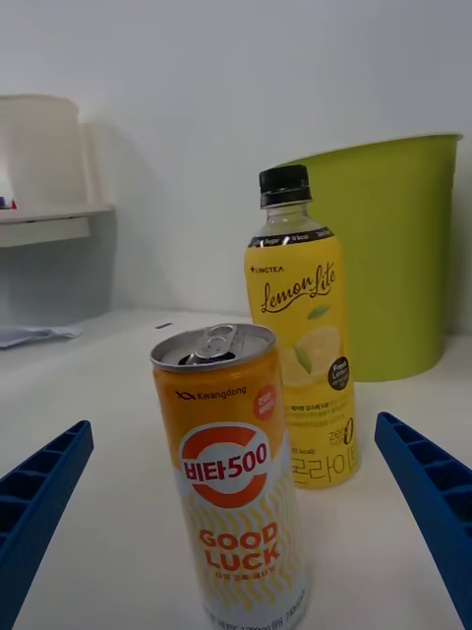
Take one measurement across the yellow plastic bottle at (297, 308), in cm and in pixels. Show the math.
Physical size ≈ 20.3 cm
Edges: (285, 166), (313, 488)
Size in the image = √((313 - 285)² + (488 - 166)²) = 323 px
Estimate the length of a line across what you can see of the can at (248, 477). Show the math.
Physical size ≈ 4.7 cm
Edges: (178, 487), (290, 472)
Size in the image = √((290 - 178)² + (487 - 472)²) = 113 px
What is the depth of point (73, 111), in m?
0.904
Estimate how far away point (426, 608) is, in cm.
17.3
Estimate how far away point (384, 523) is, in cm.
22.1
